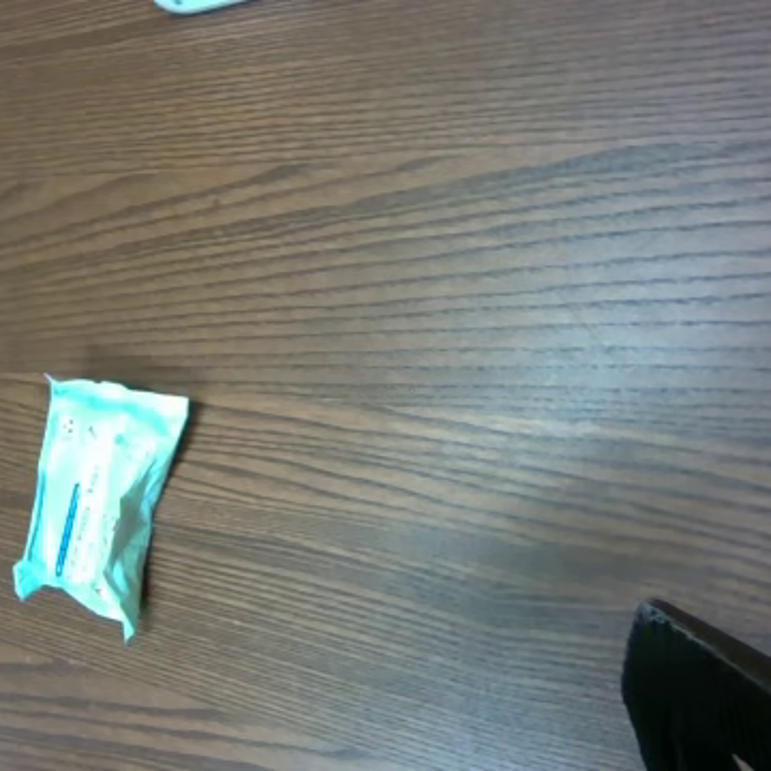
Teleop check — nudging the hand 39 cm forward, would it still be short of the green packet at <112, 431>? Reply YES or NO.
NO

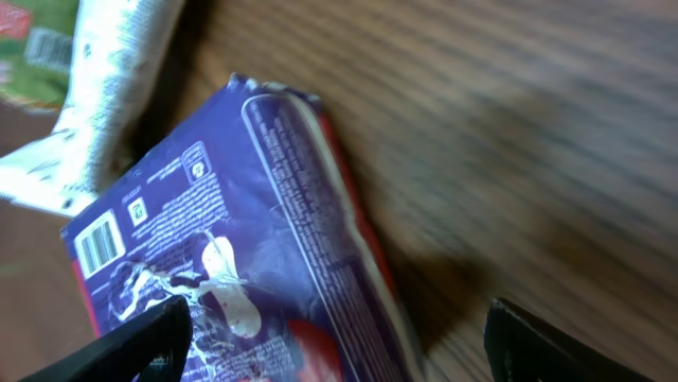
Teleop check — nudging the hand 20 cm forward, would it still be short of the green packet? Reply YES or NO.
NO

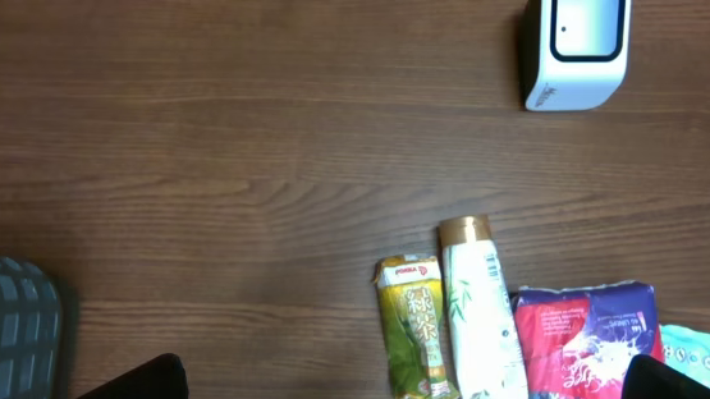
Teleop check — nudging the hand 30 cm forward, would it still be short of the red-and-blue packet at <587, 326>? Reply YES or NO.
NO

